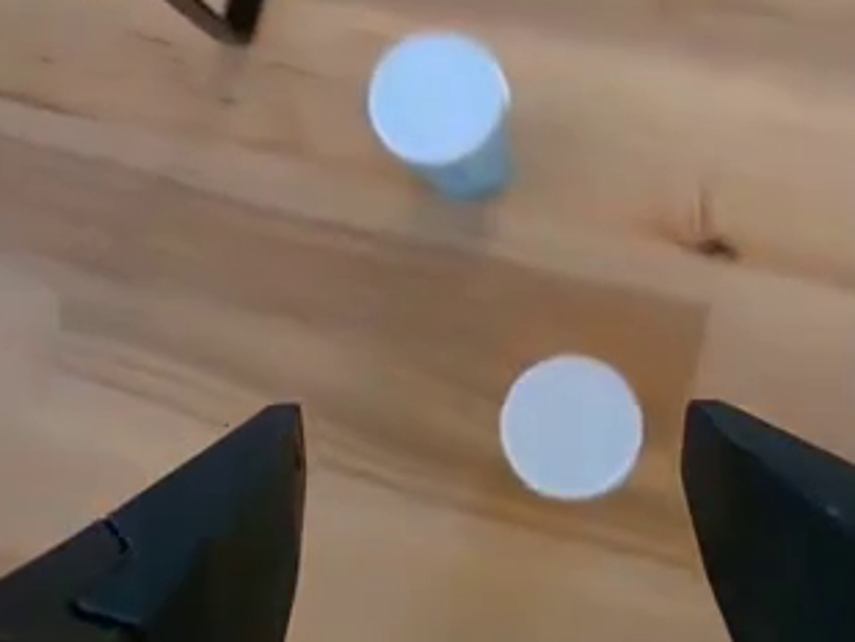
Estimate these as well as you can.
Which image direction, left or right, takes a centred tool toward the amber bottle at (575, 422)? right
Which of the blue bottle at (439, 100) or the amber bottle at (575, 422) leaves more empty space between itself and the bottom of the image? the blue bottle
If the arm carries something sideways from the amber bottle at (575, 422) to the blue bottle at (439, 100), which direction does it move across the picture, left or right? left
